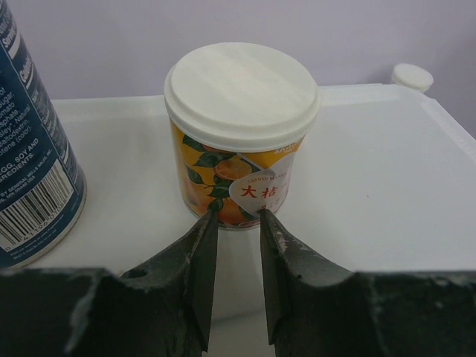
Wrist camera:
gap fingertips the tall blue-label can	8.8 cm.
